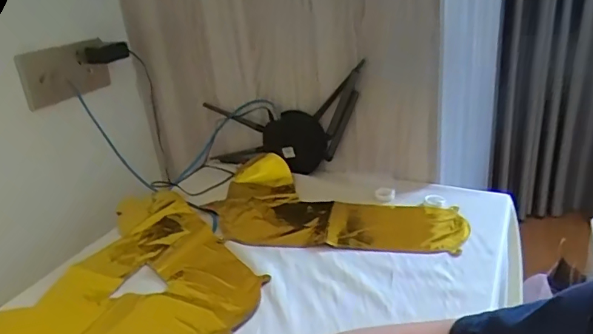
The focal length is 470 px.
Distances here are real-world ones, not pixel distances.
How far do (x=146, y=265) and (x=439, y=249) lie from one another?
39.3cm

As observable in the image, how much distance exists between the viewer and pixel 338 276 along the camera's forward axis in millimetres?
588

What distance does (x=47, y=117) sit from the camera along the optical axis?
0.78m

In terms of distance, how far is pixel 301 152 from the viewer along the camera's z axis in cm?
86.2

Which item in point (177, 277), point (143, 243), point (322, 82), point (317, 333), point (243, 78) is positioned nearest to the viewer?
point (317, 333)

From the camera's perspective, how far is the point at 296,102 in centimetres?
83.8

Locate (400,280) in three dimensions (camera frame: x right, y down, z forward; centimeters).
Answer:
(12.5, 13.7, 57.0)

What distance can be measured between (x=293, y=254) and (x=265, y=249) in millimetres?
40

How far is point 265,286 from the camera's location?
57.7 centimetres

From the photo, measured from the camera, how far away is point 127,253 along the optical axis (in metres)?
0.68

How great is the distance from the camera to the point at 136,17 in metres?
0.91

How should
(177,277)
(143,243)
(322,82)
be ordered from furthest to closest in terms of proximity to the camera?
(322,82)
(143,243)
(177,277)

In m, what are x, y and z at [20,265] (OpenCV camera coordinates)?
(-0.461, 0.165, 0.794)

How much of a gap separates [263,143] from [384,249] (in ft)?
1.13

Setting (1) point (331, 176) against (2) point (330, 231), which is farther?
(1) point (331, 176)

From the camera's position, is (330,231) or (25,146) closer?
(330,231)

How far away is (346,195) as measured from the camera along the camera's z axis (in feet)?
2.53

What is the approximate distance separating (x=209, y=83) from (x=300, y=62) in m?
0.21

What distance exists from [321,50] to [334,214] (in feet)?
0.85

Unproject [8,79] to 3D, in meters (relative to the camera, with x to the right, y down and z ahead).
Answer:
(-0.460, -0.140, 0.757)

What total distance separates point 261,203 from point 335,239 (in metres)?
0.17

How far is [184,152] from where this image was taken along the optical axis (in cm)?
100.1
